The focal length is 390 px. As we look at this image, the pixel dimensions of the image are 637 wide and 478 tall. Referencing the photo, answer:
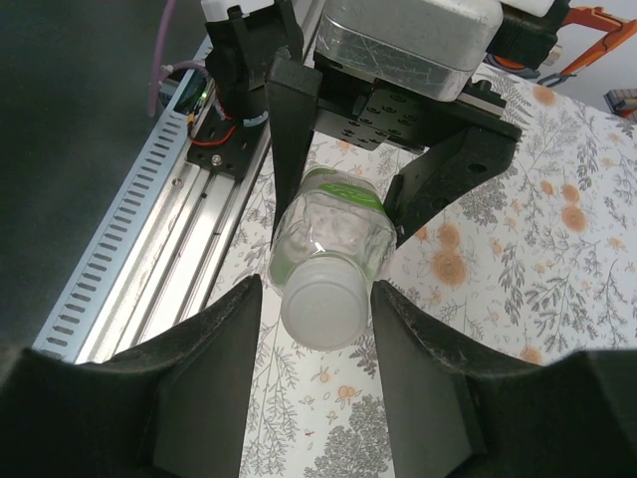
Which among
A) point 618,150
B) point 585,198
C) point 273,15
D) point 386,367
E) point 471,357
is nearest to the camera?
point 471,357

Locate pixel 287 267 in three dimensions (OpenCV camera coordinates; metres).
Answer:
(-0.015, 0.013, 0.172)

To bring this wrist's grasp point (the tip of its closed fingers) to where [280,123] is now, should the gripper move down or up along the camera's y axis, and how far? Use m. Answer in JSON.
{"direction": "up", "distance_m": 0.068}

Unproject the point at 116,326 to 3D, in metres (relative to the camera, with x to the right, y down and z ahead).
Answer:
(-0.198, 0.086, 0.378)

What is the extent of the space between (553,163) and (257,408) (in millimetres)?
532

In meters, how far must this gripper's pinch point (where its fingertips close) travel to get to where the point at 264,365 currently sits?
0.273

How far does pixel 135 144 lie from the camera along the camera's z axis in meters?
0.451

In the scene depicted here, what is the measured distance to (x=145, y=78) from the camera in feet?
1.596

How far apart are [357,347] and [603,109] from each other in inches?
26.44

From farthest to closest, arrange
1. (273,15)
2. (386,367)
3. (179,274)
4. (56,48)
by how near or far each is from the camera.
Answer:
(56,48) → (179,274) → (273,15) → (386,367)

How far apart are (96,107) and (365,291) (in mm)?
452

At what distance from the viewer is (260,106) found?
459mm

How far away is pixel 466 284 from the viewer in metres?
0.474

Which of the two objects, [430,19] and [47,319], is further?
[47,319]

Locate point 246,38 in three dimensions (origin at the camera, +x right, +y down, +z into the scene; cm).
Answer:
(-6.8, -18.1, 35.4)

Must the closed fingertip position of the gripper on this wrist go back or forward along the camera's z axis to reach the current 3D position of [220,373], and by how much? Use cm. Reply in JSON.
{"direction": "back", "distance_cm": 6.0}

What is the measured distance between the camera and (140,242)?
1.350ft

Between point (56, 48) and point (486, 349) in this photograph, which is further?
point (56, 48)

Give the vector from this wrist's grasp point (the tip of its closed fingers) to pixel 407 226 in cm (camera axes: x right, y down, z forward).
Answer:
(4.6, -2.5, 5.2)

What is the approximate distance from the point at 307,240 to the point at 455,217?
1.259ft

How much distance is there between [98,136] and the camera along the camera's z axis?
44.4cm

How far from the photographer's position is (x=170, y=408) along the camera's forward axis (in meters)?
0.060

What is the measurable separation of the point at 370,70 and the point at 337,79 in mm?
77

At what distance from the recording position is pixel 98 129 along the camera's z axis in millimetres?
447

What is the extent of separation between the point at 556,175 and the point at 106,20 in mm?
657

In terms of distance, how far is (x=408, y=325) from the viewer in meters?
0.098

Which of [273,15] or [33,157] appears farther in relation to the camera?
[33,157]
